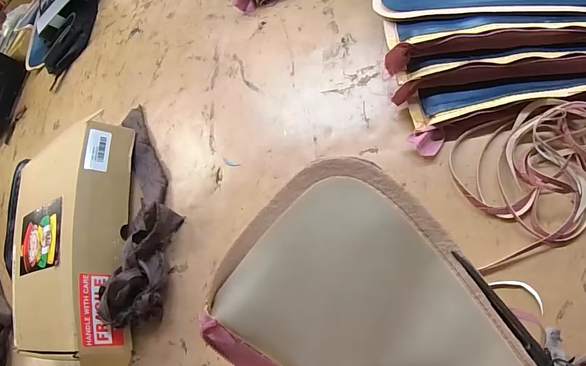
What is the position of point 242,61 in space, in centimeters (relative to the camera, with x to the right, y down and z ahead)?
(-6.4, -13.9, 42.6)

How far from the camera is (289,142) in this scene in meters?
0.361

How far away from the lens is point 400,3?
1.065 feet

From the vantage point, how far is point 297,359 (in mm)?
189

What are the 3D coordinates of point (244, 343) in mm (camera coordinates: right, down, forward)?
(-28, 77, 179)

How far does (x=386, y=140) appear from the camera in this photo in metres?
0.322

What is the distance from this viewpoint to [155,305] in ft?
1.145

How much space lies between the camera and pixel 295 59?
393mm

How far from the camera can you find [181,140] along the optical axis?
42.6 cm

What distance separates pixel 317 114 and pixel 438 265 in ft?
0.710

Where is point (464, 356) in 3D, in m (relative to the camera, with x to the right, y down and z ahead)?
(0.087, 0.091, 0.171)

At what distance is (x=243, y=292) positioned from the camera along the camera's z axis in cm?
17.9

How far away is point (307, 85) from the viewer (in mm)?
374
